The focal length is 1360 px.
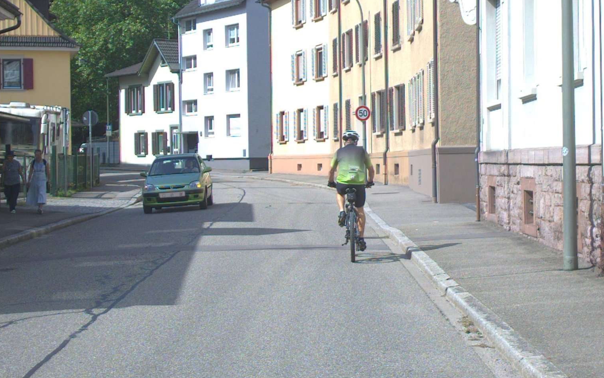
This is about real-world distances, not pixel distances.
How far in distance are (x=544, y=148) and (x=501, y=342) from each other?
8.48m

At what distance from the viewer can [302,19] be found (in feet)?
227

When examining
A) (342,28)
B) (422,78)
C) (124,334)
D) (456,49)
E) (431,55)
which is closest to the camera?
(124,334)

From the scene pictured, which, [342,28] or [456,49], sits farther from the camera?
[342,28]

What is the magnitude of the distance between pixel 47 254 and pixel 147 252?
7.04 feet

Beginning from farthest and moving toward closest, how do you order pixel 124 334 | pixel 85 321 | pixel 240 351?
pixel 85 321
pixel 124 334
pixel 240 351

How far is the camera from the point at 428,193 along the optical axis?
1459 inches

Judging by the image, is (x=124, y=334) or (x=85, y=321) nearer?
(x=124, y=334)

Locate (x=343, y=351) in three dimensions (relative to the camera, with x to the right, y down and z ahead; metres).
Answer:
(0.32, 1.22, 10.32)

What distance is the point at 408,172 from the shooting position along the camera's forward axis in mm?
47117

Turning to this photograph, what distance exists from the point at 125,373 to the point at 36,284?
275 inches

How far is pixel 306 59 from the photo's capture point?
68.3 metres

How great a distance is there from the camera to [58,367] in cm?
957

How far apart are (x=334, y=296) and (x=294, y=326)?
7.58 ft

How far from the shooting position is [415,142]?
45976 mm

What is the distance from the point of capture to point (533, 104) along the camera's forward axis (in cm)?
2010

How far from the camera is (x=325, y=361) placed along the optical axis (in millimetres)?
9973

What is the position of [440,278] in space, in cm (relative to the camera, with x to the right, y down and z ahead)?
(163, 104, 1594)

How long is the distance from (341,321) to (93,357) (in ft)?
9.17

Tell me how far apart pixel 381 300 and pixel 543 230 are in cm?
604

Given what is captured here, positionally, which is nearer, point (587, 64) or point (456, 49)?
point (587, 64)

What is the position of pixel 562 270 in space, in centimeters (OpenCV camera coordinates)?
(284, 89, 1488)

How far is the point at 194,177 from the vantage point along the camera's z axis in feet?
115
